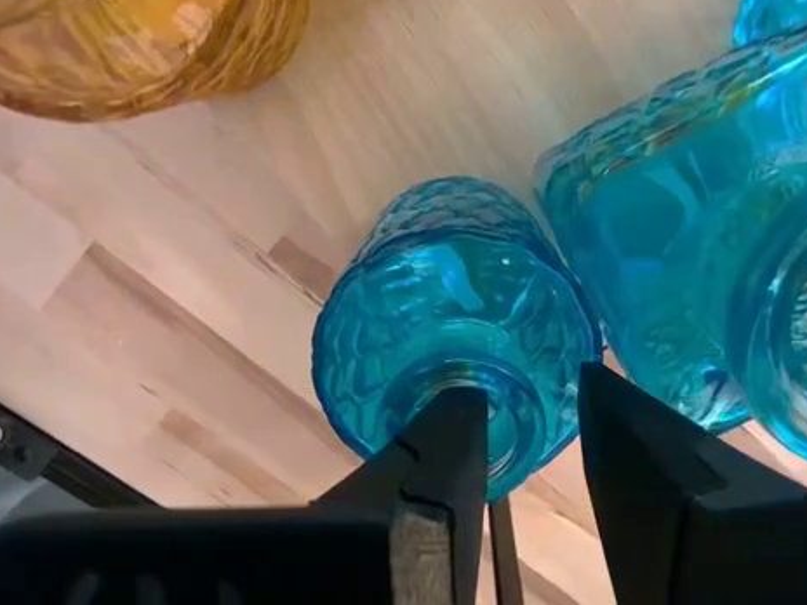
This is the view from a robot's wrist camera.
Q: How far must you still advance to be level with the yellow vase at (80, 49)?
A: About 0.5 inches
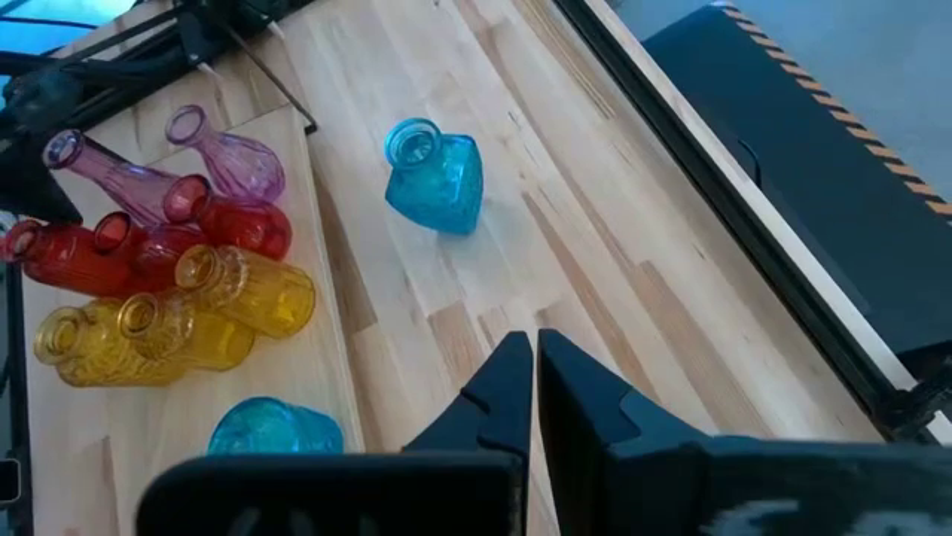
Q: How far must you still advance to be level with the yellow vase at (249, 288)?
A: About 9.5 inches
